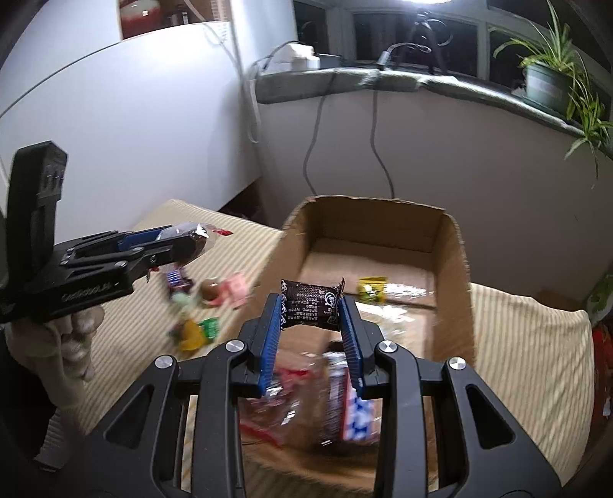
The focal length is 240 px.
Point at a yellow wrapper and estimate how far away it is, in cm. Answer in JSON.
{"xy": [371, 289], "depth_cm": 23.0}
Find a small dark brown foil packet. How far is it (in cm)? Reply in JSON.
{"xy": [310, 307], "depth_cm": 11.9}
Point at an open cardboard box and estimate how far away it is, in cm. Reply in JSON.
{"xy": [452, 268], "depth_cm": 19.8}
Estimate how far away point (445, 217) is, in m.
0.225
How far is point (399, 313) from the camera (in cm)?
17.8
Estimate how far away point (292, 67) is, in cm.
46.6
